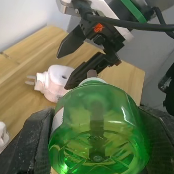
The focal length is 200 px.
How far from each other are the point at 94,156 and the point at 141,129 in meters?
0.022

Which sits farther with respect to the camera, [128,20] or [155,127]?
[128,20]

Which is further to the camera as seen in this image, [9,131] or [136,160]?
[9,131]

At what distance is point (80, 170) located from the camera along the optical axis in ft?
0.279

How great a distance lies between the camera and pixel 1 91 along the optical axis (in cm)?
31.5

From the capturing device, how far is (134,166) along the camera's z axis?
83 millimetres

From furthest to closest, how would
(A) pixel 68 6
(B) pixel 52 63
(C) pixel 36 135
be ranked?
(B) pixel 52 63 > (A) pixel 68 6 > (C) pixel 36 135

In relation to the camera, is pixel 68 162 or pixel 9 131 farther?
pixel 9 131

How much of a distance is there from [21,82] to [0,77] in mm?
36

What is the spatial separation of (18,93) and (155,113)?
11.04 inches

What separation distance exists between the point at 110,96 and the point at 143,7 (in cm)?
20.5

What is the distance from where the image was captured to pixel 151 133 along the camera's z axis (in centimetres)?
8.0

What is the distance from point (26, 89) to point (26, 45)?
155mm

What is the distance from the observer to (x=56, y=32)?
55.4 centimetres

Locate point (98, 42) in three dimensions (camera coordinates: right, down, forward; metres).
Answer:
(0.015, -0.057, 0.261)

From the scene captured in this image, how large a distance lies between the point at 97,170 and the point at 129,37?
0.200m

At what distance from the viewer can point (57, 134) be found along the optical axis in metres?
0.078

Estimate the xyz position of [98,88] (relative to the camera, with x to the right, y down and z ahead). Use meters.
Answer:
(0.005, 0.001, 0.090)

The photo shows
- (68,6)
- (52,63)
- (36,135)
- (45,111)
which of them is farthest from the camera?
(52,63)

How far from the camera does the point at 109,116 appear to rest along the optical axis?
0.250 feet

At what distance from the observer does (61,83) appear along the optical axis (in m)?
0.323

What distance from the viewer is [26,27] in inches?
18.75

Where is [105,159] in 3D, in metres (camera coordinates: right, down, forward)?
(0.008, 0.030, 0.083)
